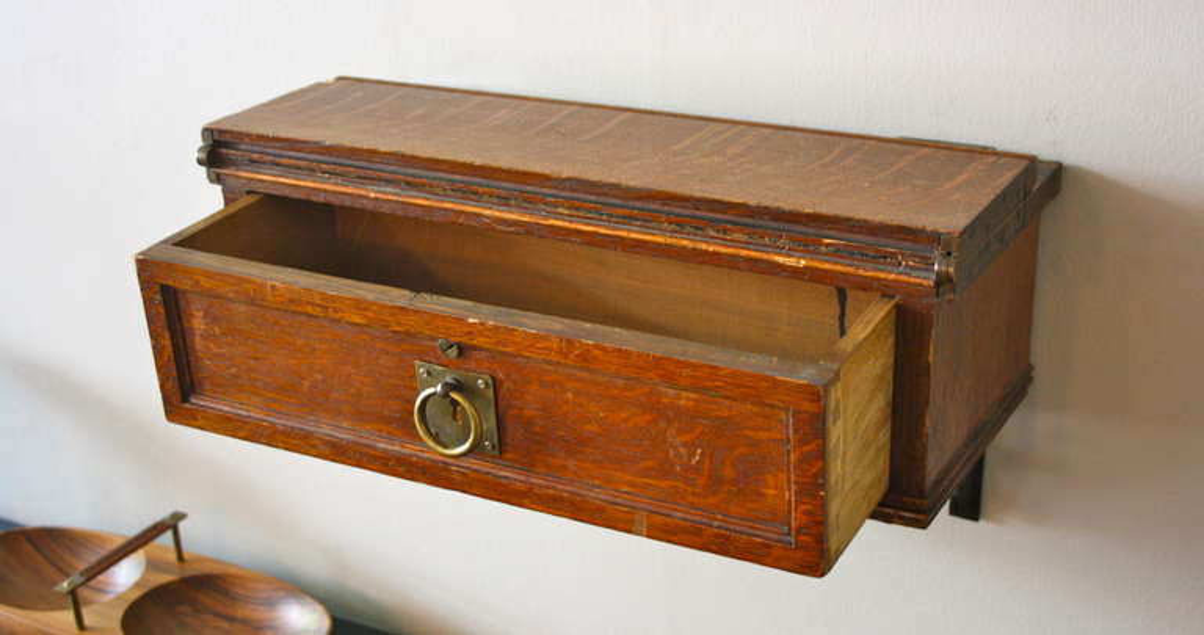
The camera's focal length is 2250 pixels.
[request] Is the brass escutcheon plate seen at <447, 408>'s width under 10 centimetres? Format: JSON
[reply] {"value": true}
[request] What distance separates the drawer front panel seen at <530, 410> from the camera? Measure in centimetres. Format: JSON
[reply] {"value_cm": 146.5}
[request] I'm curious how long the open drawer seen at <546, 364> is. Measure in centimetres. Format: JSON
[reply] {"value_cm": 50.3}
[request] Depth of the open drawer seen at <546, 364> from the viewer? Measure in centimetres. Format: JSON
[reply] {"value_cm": 143.8}
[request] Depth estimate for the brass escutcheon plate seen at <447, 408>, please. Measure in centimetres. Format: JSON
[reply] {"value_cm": 149.4}
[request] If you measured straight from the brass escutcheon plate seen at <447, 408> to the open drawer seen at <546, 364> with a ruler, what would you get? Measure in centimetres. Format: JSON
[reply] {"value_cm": 9.3}
